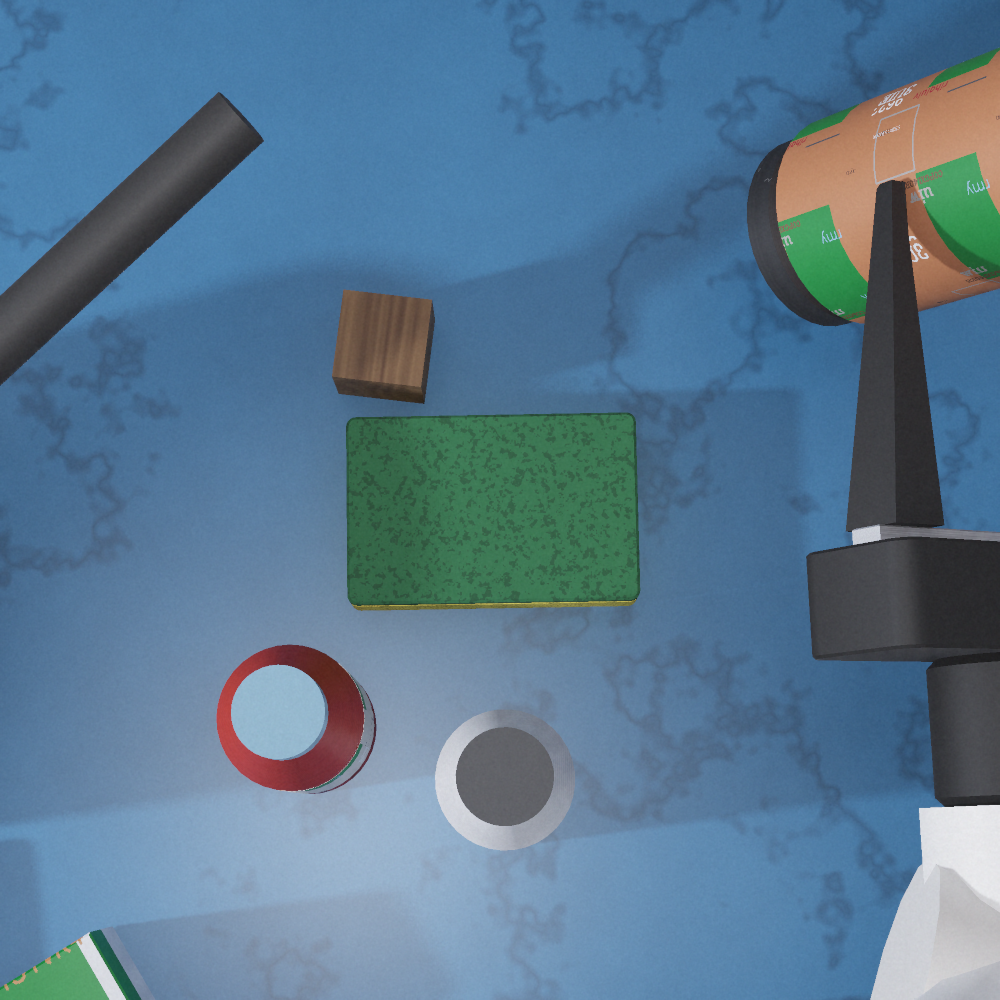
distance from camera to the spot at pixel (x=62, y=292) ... 0.734 m
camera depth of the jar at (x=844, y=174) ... 0.726 m
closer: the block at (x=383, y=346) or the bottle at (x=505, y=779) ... The bottle
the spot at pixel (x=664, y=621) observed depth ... 0.826 m
